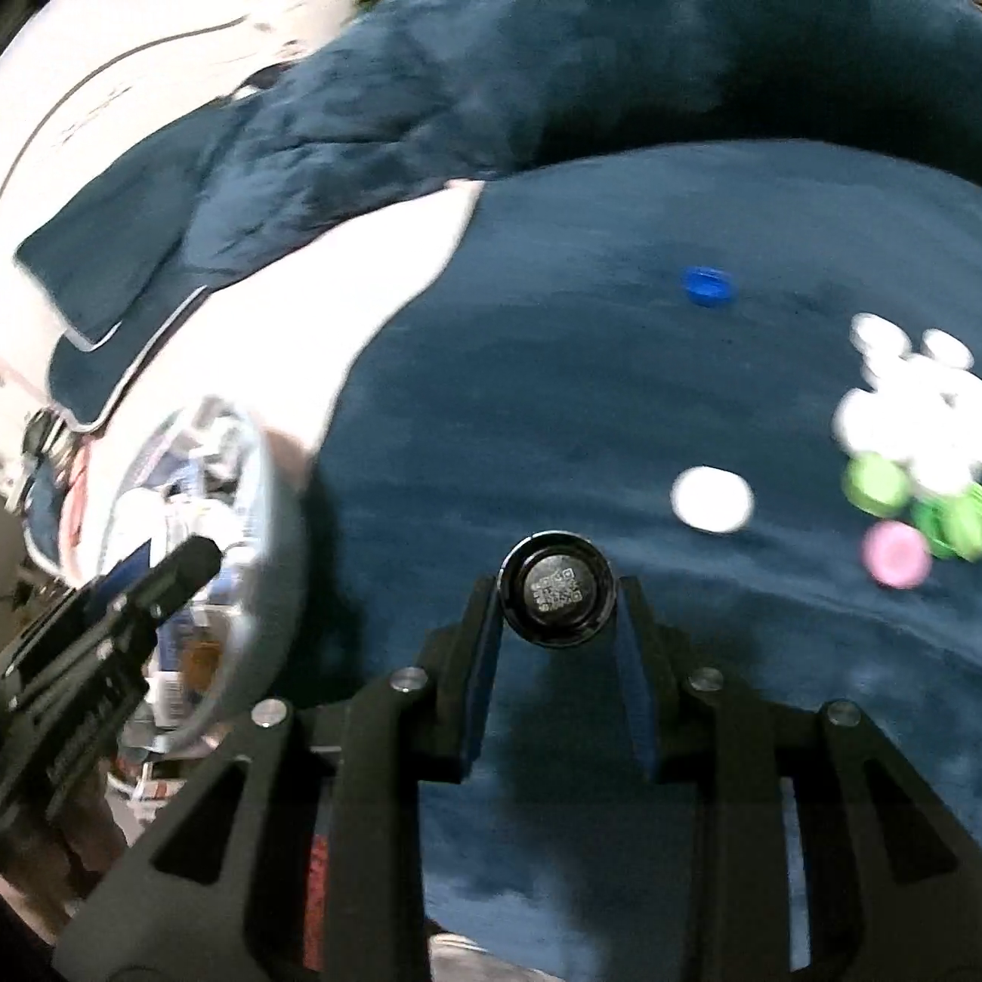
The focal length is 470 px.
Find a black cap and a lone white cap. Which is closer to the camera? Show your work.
Black cap: pixel (558, 599), depth ~ 11.4 cm
Lone white cap: pixel (713, 499), depth ~ 19.8 cm
Compare the depths: 11.4 < 19.8
Closer to the camera: black cap
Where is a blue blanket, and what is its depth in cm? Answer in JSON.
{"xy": [558, 393], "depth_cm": 26.7}
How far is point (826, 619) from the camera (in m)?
0.177
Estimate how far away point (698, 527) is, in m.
0.198
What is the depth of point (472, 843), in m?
0.173
